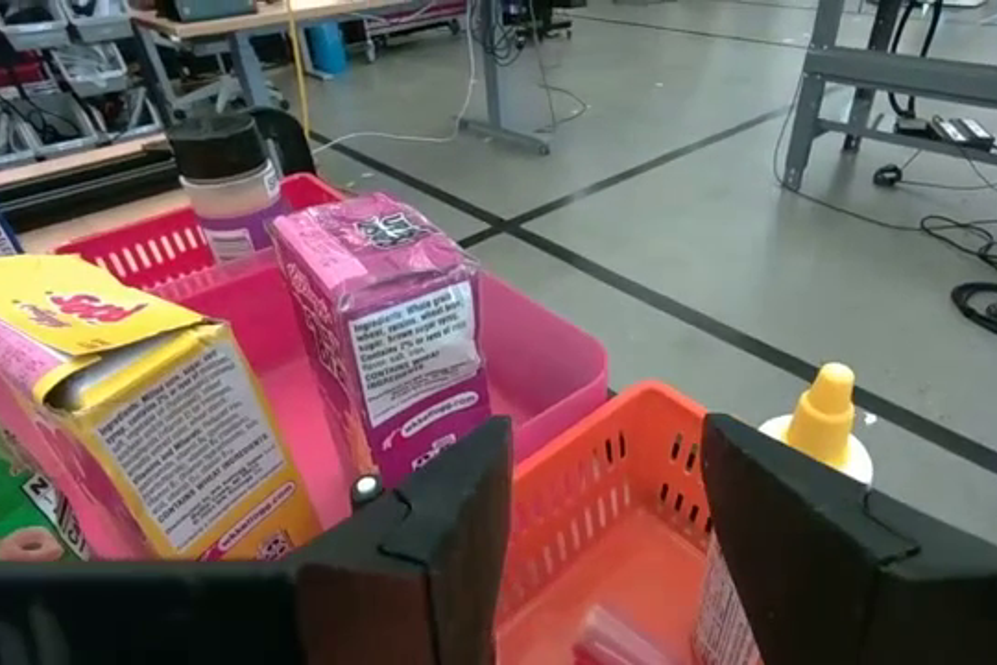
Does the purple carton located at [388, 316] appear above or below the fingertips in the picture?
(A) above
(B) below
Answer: A
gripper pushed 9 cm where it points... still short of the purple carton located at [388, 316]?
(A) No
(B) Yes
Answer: A
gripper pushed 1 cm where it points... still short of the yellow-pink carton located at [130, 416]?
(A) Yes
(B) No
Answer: A
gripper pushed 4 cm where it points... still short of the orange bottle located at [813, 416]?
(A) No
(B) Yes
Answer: A
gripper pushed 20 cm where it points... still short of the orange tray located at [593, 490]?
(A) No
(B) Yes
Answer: A
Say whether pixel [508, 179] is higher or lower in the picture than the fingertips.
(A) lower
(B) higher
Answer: B
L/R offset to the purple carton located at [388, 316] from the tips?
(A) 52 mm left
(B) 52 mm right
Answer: A
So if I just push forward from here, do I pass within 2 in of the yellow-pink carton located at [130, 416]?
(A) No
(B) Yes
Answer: A
